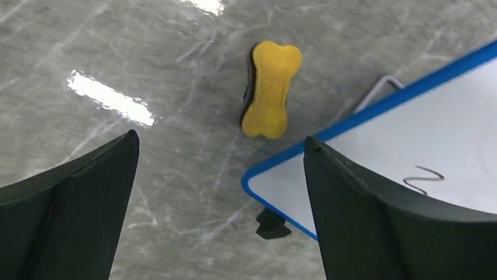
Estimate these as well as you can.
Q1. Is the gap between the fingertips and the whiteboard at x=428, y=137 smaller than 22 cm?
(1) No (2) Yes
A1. 2

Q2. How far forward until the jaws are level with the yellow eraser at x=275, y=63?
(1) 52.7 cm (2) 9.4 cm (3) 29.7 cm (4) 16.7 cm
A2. 2

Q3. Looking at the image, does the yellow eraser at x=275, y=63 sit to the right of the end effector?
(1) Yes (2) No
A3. 1

